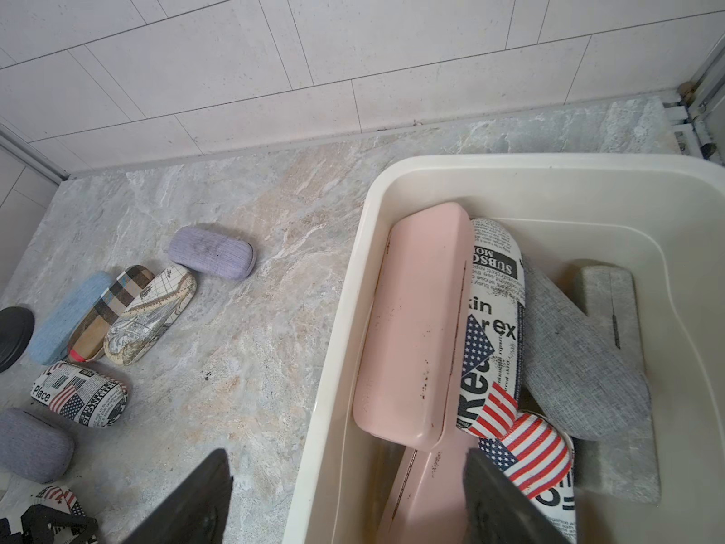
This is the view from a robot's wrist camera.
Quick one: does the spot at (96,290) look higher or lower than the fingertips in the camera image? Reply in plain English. The spot at (96,290) is higher in the camera image.
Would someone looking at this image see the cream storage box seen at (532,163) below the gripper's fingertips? No.
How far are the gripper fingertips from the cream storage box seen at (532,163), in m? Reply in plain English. The gap between the jaw tips and the cream storage box seen at (532,163) is about 0.233 m.
